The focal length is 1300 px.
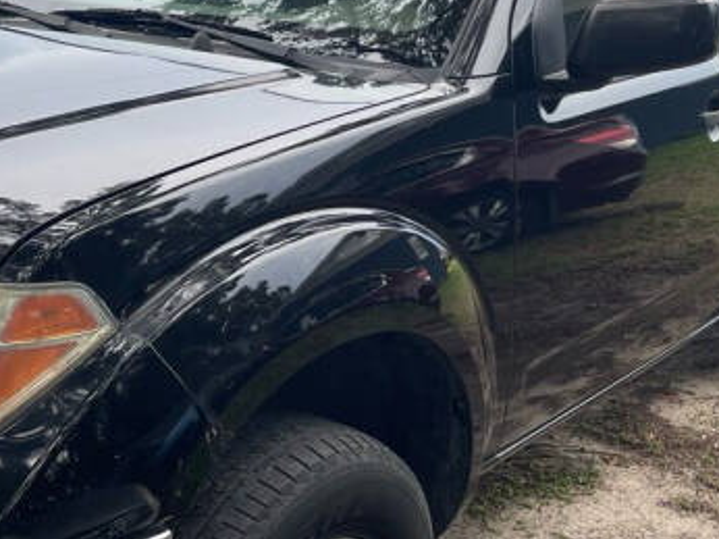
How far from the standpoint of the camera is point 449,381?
2.49m

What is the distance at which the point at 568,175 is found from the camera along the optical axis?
9.11 ft

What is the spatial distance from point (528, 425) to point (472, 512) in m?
0.78

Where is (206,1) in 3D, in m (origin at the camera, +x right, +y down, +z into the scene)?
(-0.34, -0.59, 2.84)

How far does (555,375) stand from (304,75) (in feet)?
3.07

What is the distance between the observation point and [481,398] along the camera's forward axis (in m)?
2.57

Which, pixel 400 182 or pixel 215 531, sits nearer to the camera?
pixel 215 531

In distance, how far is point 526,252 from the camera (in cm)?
267

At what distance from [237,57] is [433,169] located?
1.65 feet

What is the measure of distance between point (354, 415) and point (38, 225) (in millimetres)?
905

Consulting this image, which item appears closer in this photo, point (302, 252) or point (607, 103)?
point (302, 252)

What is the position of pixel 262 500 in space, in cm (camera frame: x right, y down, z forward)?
(-14, 34, 191)

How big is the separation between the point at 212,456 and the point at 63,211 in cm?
41

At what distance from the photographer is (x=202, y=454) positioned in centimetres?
184

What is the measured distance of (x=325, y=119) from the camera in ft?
7.38

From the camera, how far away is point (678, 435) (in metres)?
4.38

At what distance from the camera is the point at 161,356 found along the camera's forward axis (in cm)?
178

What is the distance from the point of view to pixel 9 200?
5.94 feet

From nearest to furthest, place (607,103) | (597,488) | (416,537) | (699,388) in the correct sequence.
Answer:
(416,537) < (607,103) < (597,488) < (699,388)

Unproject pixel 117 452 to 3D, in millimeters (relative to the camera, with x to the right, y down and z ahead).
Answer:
(-324, 245, 1719)

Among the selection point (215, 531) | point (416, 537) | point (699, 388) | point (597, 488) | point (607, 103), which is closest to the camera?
point (215, 531)

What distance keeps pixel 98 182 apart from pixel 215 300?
9.7 inches
